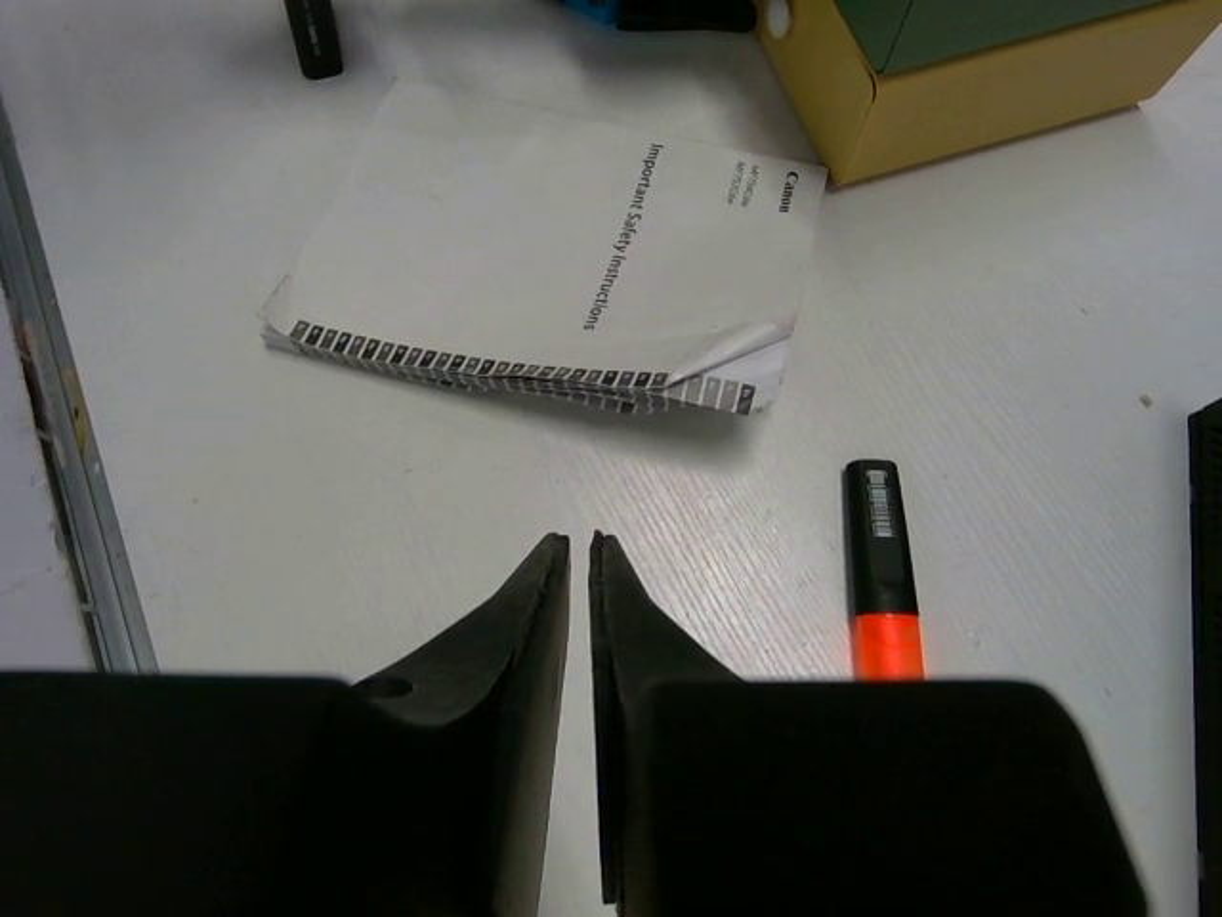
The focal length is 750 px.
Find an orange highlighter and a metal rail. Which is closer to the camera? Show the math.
Orange highlighter: pixel (883, 595), depth: about 32.4 cm
Metal rail: pixel (58, 440), depth: about 36.4 cm
Depths: 32.4 < 36.4
Answer: orange highlighter
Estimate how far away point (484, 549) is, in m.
0.347
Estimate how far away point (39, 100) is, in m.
0.436
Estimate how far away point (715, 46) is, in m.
0.449
